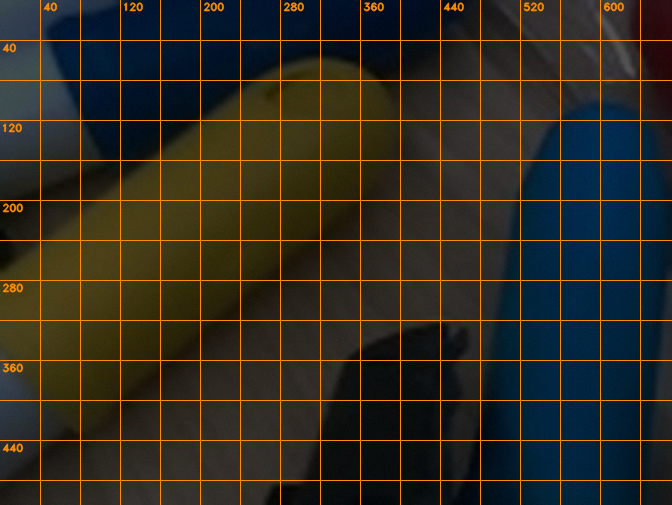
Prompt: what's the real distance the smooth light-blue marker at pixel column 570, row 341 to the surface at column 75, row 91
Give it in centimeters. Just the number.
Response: 6.2

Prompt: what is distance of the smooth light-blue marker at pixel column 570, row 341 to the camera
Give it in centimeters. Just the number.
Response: 8.9

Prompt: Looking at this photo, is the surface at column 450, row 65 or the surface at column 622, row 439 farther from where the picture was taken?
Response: surface at column 450, row 65

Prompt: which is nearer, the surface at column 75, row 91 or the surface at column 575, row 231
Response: surface at column 575, row 231

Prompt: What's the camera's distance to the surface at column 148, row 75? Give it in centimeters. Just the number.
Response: 12.5

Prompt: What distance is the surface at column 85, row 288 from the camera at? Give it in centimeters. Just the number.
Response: 11.0

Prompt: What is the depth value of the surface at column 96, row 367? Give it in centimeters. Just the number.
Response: 10.9

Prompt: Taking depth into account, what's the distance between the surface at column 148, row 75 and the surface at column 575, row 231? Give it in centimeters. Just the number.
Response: 5.2

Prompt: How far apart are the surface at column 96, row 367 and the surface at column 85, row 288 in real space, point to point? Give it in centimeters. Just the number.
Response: 0.7

